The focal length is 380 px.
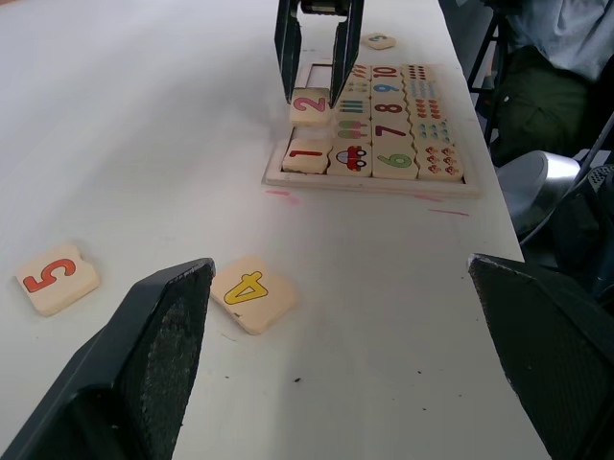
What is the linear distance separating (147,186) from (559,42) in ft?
3.617

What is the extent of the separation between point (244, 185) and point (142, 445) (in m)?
0.189

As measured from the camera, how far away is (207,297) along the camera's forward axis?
0.097m

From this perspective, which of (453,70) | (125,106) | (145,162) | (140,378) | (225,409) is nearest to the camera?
(140,378)

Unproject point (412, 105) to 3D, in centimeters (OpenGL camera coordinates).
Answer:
(8.4, 9.8, -30.2)

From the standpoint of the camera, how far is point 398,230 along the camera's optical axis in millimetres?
210

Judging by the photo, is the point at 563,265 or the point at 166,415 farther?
the point at 563,265

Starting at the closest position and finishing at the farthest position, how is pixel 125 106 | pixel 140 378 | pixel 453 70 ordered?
1. pixel 140 378
2. pixel 125 106
3. pixel 453 70

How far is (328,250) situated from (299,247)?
0.015 metres

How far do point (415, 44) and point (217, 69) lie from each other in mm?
223

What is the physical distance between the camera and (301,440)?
133mm

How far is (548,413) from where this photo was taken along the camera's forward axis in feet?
0.233

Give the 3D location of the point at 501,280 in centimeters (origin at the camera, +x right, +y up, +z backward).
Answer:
(4.6, -1.2, -8.9)

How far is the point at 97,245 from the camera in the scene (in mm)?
202

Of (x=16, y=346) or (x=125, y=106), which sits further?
(x=125, y=106)

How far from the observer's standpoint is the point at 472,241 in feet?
0.669

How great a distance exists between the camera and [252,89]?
0.338m

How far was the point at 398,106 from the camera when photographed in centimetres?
30.0

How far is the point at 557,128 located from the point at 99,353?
3.760 ft

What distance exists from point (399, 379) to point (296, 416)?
4.2cm

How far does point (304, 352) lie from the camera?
15.8 centimetres

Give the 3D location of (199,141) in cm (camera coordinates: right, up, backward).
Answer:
(-7.8, 6.4, -27.7)
